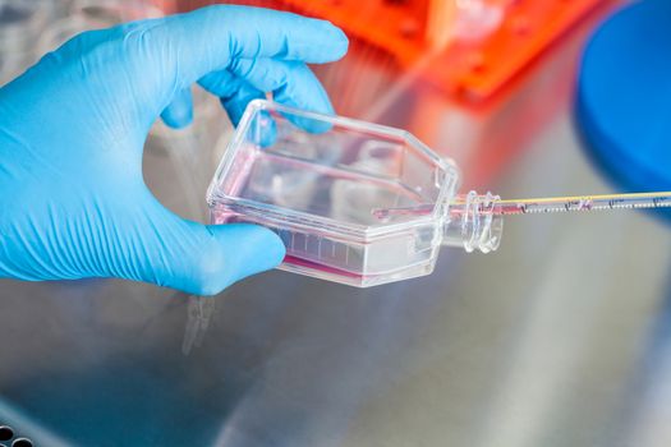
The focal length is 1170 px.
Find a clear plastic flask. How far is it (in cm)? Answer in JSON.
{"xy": [345, 197], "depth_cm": 36.4}
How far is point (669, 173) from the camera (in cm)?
37.5
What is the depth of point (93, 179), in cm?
30.8
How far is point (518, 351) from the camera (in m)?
0.347
